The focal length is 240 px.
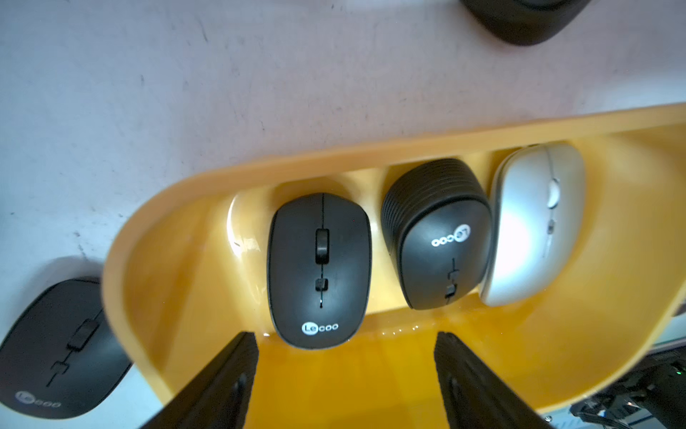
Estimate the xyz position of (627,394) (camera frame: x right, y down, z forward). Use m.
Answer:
(0.310, 0.188, 0.261)

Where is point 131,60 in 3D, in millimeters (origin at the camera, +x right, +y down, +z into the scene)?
(-91, -61, 103)

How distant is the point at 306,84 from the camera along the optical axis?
11.6 centimetres

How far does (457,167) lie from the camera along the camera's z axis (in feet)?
0.412

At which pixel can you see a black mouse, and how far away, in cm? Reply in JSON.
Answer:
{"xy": [319, 271], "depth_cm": 12.6}

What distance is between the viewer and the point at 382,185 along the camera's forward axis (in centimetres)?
14.1

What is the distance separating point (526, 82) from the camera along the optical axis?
0.427ft

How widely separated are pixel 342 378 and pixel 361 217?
0.365 feet

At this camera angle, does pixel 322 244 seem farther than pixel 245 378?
Yes

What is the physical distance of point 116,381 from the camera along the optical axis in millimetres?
144

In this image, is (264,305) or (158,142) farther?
(264,305)

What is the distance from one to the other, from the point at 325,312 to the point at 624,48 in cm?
21.1

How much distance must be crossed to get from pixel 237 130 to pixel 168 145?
34mm

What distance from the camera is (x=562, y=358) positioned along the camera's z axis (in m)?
0.156

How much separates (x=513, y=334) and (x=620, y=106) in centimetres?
15.4

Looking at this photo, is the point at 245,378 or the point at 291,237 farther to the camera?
the point at 291,237

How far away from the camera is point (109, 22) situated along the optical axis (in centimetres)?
9.7

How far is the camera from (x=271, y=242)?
0.408 feet
